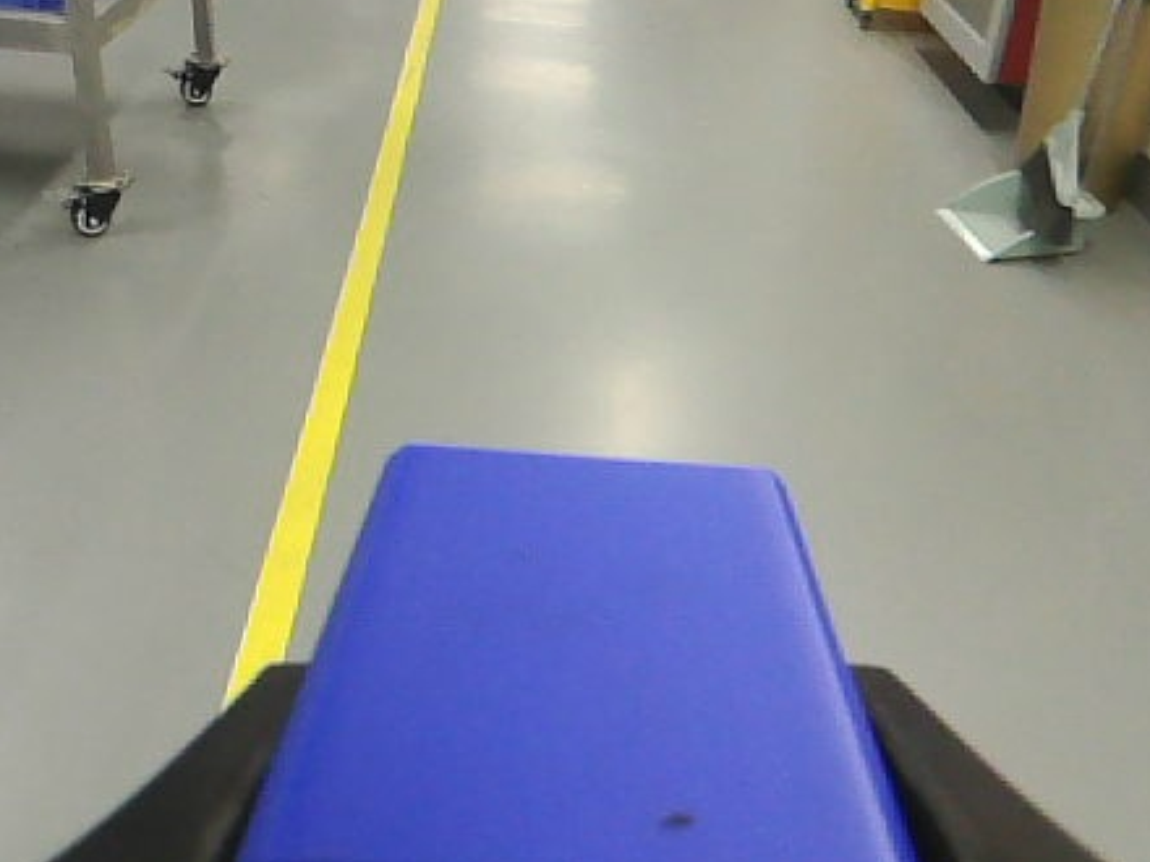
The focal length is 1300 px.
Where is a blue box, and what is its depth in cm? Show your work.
Pixel: (578, 852)
Opposite edges: (270, 777), (887, 777)
Apparent size = 887 - 270 = 617 px
Physical size ~ 4.6 cm
Distance from the camera = focal length * physical size / apparent size = 1300 * 4.6 / 617 = 9.7 cm
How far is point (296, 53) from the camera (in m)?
3.349
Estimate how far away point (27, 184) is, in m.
2.552
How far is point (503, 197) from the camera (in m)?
2.695
